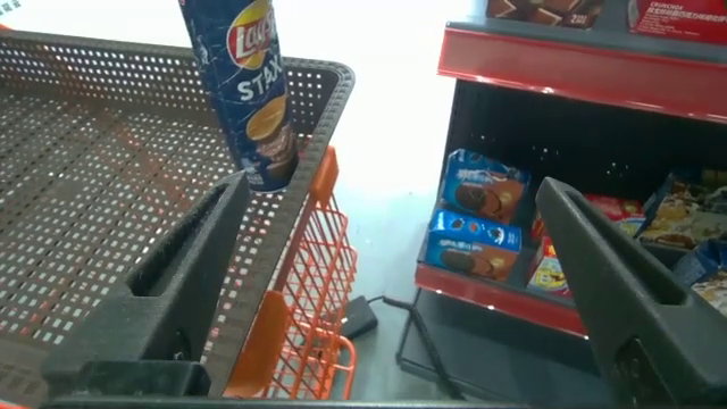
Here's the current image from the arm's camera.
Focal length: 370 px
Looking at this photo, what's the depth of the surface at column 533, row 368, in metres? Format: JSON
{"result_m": 0.908}
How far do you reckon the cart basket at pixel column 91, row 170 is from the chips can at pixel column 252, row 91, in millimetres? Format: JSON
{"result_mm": 245}
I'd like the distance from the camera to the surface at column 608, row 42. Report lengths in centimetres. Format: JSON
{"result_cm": 28.7}
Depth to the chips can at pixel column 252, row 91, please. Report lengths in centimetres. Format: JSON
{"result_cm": 27.5}
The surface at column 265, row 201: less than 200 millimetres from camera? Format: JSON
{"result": false}
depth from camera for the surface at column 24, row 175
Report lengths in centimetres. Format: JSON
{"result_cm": 39.1}
